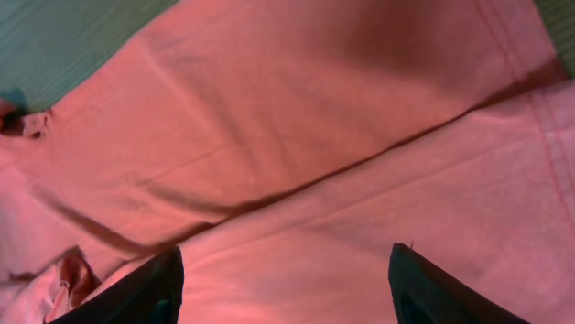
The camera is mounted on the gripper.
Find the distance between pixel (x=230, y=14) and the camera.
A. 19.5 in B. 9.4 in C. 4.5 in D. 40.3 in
B
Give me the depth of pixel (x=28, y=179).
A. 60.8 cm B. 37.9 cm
B
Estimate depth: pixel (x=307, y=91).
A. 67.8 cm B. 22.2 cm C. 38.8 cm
B
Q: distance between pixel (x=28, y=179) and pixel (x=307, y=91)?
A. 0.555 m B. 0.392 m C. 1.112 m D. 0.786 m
B
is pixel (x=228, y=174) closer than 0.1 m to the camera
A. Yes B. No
B
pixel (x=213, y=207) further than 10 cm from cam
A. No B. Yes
B
